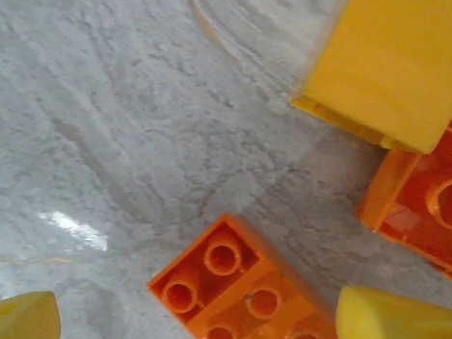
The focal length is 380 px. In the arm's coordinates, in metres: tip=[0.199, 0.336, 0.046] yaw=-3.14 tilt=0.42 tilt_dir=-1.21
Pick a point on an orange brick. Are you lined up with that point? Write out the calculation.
Orange brick: at (255, 314)
Spot straight below the gripper: (204, 290)
Gap right in the picture ~ 0.014 m
Gap up in the picture ~ -0.004 m
Picture right, in the arm's axes = (cos(yaw), sin(yaw)) = (cos(-3.14), sin(-3.14)) = (-1.000, -0.002)
Picture up, in the arm's axes = (-sin(yaw), cos(yaw)) = (0.002, -1.000)
Move = gap right * picture right + gap up * picture up = 0.014 * (-1.000, -0.002) + (-0.004) * (0.002, -1.000) = (-0.014, 0.004) m
Goal = tip + move = (0.199, 0.336) + (-0.014, 0.004) = (0.185, 0.340) m
Distance to move = sqrt((-0.014)**2 + 0.004**2) = 0.015 m
Lined up (within 0.02 m)? 0.015 < 0.02, so yes
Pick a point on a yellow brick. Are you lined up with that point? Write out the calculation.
Yellow brick: at (405, 39)
Spot straight below the gripper: (204, 290)
Gap right in the picture ~ 0.046 m
Gap up in the picture ~ 0.063 m
Picture right, in the arm's axes = (cos(yaw), sin(yaw)) = (cos(-3.14), sin(-3.14)) = (-1.000, -0.002)
Picture up, in the arm's axes = (-sin(yaw), cos(yaw)) = (0.002, -1.000)
Move = gap right * picture right + gap up * picture up = 0.046 * (-1.000, -0.002) + 0.063 * (0.002, -1.000) = (-0.046, -0.063) m
Goal = tip + move = (0.199, 0.336) + (-0.046, -0.063) = (0.153, 0.273) m
Distance to move = sqrt((-0.046)**2 + (-0.063)**2) = 0.078 m
Lined up (within 0.02 m)? 0.078 >= 0.02, so no
